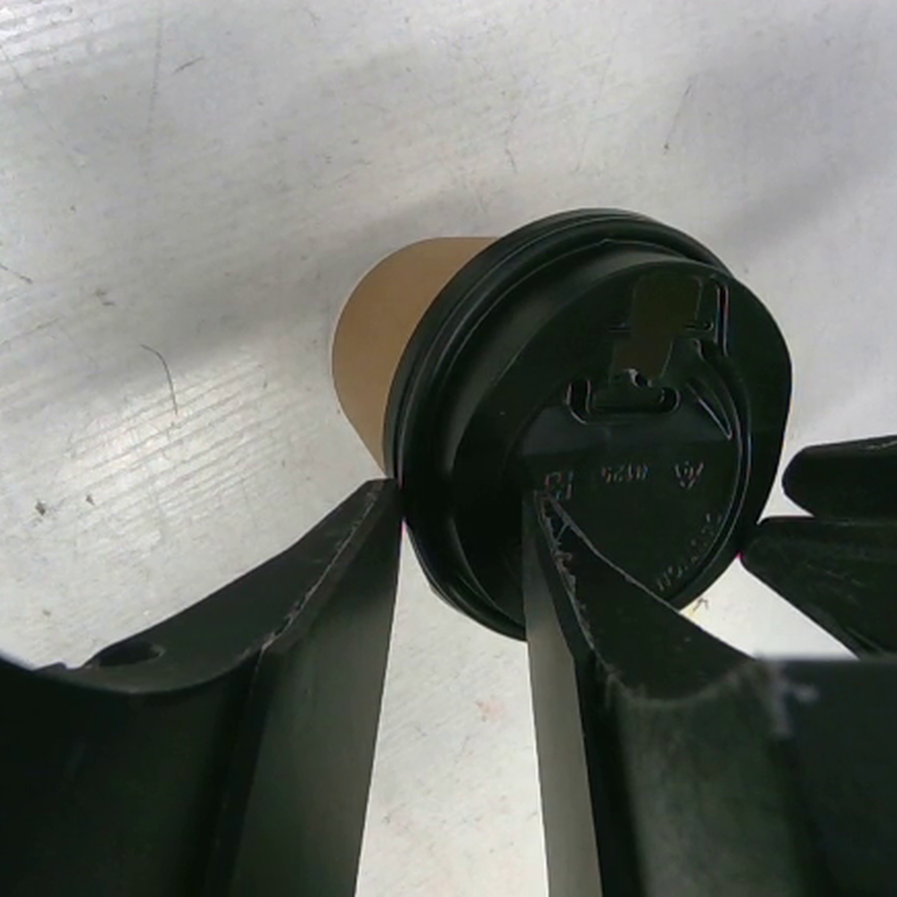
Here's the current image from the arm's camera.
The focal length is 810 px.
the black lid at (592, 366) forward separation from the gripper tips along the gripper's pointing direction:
19 mm
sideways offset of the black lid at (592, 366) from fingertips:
Right 24 mm
